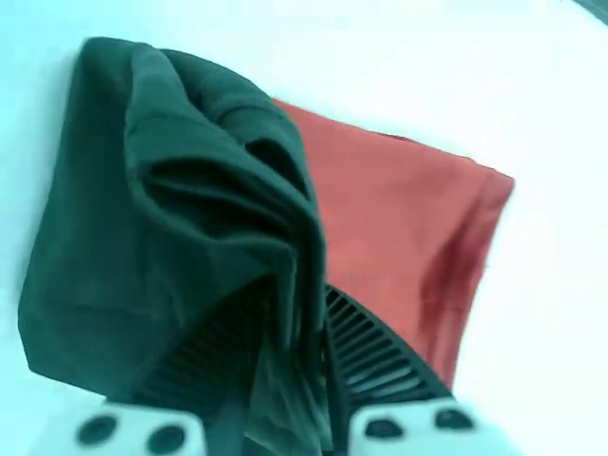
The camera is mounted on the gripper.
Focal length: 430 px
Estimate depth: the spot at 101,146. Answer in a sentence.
The camera sees the spot at 101,146 at a depth of 19.0 centimetres.

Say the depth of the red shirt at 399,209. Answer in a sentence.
Measured from the camera, the red shirt at 399,209 is 24.2 centimetres away.

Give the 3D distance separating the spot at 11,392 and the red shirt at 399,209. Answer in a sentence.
Measured point to point, the spot at 11,392 and the red shirt at 399,209 are 21.8 centimetres apart.

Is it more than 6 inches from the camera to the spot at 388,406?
no

